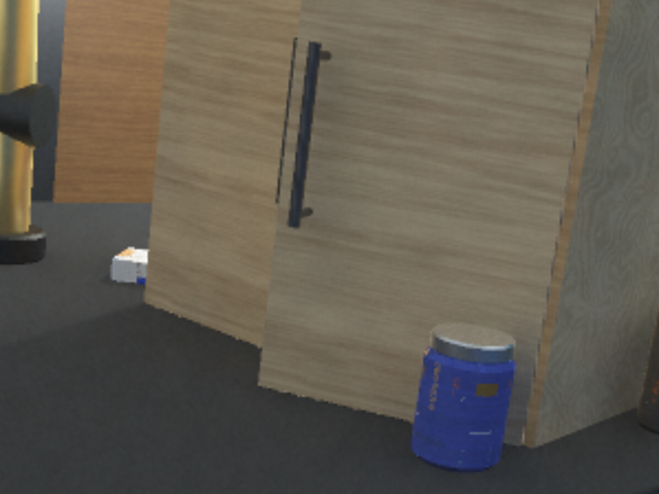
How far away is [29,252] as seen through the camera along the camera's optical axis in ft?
4.453

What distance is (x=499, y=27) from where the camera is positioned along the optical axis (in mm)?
878

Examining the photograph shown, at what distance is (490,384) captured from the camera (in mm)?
836

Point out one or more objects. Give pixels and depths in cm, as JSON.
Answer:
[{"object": "jar", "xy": [463, 398], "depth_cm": 83.6}]

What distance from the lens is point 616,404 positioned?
103.7 cm

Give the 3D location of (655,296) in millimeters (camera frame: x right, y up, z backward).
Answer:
(325, -49, -1050)

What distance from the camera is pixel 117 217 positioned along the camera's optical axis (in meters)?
1.728

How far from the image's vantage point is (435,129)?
2.981 ft

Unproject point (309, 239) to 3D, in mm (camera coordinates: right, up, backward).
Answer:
(-17, 6, -964)

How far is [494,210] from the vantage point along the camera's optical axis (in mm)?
899

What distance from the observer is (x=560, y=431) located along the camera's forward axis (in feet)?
3.147
